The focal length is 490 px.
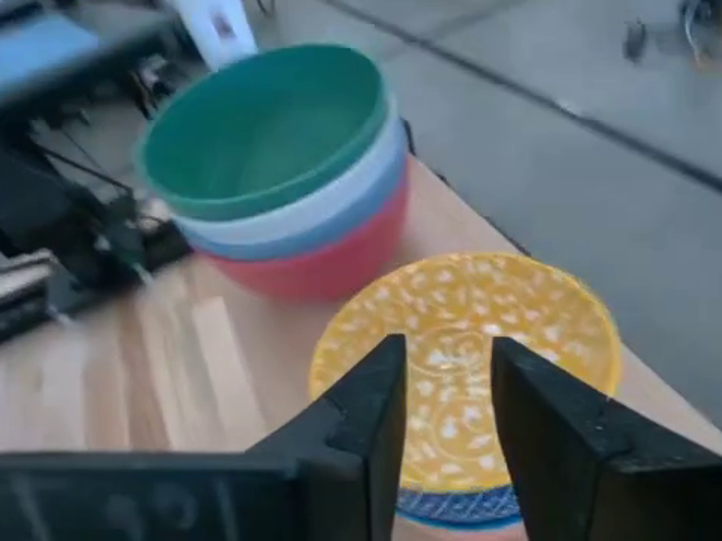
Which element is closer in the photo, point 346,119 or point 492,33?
point 346,119

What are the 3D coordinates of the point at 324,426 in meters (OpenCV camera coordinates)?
(-0.005, 0.021, 0.066)

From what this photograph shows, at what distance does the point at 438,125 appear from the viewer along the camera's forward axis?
2.27 m

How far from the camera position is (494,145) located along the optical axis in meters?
2.06

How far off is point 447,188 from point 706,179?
5.529 ft

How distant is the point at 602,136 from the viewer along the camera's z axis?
1.92 m

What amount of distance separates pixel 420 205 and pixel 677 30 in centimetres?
278.5

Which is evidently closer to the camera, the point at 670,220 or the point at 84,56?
the point at 84,56

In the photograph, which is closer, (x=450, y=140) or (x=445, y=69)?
(x=450, y=140)

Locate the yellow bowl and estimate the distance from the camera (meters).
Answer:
(467,353), 0.201 meters

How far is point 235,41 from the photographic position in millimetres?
3040

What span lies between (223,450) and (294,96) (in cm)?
31.4

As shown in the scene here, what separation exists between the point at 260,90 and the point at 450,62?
8.547 ft

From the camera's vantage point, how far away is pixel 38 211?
56.3 cm

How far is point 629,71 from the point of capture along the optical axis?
2201mm

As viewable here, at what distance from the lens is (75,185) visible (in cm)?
59.2

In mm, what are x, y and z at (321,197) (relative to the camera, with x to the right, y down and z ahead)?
(-20, -37, 254)

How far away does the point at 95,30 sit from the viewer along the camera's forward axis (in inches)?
38.67
